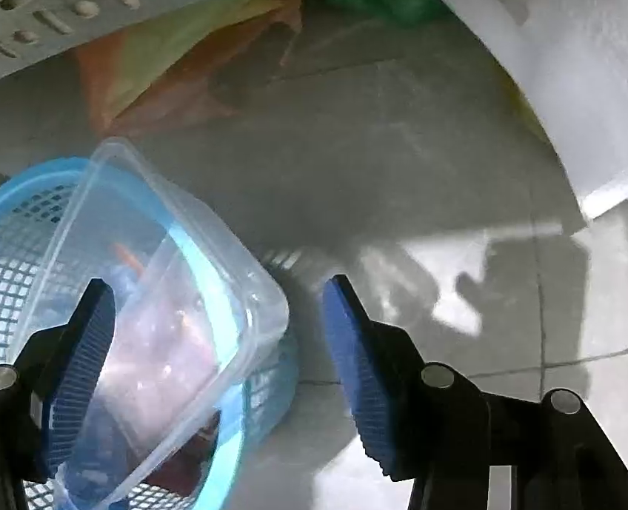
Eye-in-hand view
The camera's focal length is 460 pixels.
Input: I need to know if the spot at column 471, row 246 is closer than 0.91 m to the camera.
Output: yes
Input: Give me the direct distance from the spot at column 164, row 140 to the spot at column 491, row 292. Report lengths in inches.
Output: around 14.1 in
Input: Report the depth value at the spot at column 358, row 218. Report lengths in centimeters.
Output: around 40.3 cm
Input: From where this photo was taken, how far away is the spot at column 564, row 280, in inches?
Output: around 14.0 in
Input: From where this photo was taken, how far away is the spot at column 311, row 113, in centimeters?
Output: around 42.1 cm
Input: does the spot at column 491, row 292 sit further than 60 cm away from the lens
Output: no
